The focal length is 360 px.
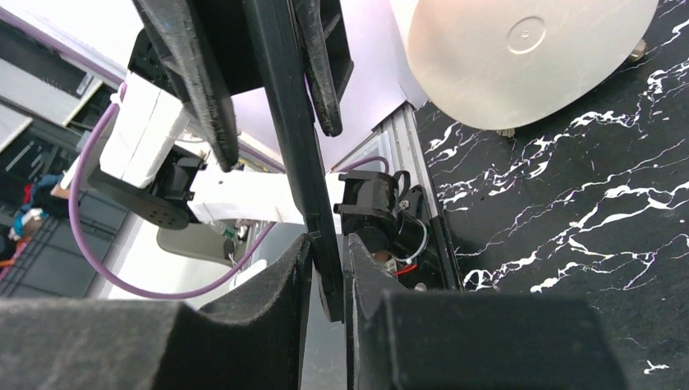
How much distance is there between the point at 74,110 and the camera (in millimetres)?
2595

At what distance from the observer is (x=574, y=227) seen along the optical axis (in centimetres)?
36.1

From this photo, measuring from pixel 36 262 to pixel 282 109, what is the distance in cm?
283.5

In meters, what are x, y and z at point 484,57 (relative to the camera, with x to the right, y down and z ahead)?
(0.146, -0.144, 0.372)

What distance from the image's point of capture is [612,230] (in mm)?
334

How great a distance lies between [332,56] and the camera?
17.0 cm

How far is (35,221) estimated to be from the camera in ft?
7.41

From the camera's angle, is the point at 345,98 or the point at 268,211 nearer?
the point at 268,211

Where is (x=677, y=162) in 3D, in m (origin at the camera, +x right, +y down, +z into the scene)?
(0.304, -0.029, 0.322)

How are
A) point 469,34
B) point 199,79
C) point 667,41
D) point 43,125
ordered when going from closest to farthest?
point 199,79 < point 469,34 < point 667,41 < point 43,125

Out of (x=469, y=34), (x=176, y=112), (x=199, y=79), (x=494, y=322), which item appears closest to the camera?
(x=494, y=322)

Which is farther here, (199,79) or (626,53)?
(626,53)

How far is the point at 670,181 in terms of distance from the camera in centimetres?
31.8

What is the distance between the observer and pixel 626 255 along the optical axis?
315mm

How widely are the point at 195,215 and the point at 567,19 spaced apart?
468mm

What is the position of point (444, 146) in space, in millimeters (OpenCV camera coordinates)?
(160, -77, 570)

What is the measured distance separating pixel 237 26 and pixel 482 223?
15.38 inches

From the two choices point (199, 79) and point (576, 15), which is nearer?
point (199, 79)

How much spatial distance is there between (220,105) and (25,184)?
9.818 feet

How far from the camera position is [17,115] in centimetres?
240.2

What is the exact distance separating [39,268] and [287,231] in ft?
7.32

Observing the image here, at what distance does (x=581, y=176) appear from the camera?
0.38m

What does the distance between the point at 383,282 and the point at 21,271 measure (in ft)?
9.38
